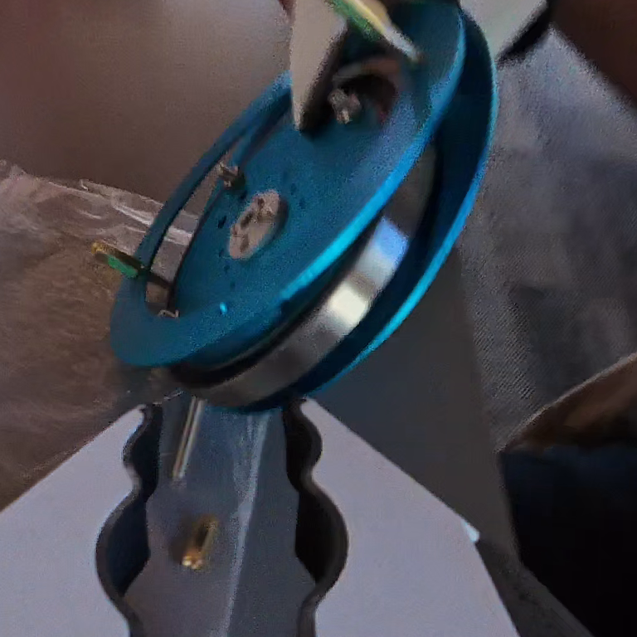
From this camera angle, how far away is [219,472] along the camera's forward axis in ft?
0.642

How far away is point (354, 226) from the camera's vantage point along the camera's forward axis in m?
0.144

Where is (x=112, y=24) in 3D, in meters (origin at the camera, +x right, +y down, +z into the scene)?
(-0.107, -0.142, 0.367)

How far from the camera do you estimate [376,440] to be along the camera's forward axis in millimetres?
217

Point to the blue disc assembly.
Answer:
(305,226)

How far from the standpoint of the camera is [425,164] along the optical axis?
160 millimetres

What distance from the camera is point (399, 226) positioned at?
0.495 feet

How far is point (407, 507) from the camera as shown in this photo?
0.326ft

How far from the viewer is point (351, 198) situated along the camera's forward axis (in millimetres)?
150

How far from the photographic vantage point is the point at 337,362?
0.518 feet
